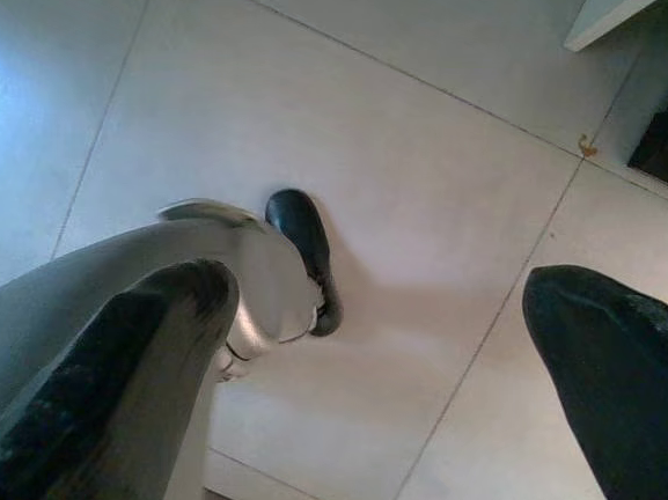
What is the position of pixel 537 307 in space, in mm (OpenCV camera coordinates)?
(42, 12, 96)

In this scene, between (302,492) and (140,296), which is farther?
(302,492)

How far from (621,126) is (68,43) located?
0.698 meters

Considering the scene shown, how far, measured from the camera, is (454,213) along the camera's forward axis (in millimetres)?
597

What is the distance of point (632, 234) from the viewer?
1.930 ft

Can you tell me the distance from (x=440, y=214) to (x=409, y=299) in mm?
118

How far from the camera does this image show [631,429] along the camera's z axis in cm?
7.0

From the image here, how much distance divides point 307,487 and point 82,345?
0.690m

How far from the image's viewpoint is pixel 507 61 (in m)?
0.562

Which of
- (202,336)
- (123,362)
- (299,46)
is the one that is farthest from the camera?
(299,46)

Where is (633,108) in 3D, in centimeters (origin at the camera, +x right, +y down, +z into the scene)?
(36.0, -17.0, 55.3)

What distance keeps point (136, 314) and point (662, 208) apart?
0.681m

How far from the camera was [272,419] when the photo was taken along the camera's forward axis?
0.663 m

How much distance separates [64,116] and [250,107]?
25.0 cm

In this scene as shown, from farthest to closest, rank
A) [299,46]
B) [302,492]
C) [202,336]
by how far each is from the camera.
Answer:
1. [302,492]
2. [299,46]
3. [202,336]

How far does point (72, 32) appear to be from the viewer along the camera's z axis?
60.3 cm

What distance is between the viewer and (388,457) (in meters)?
0.655

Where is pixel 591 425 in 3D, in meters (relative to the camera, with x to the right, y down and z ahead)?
(0.045, 0.030, 0.080)

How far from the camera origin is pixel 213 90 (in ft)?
1.962

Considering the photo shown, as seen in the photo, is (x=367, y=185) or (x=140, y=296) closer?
(x=140, y=296)

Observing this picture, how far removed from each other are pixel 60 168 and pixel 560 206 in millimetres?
656

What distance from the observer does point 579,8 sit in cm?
54.5
